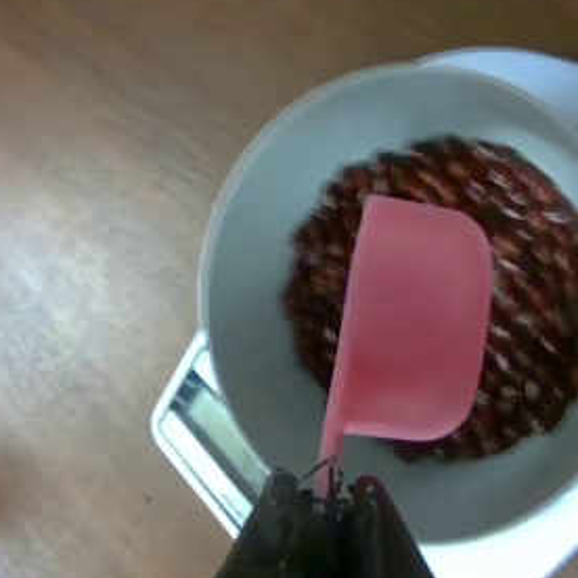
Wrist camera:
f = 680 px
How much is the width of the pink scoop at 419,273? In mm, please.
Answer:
roughly 26 millimetres
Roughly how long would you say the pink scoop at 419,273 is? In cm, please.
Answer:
roughly 4.3 centimetres
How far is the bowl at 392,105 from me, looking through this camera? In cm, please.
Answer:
roughly 18.9 centimetres
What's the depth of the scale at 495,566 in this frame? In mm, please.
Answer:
roughly 222 millimetres
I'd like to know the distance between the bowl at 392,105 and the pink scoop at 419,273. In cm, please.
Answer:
roughly 7.9 centimetres
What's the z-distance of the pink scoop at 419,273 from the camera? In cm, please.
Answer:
roughly 12.4 centimetres
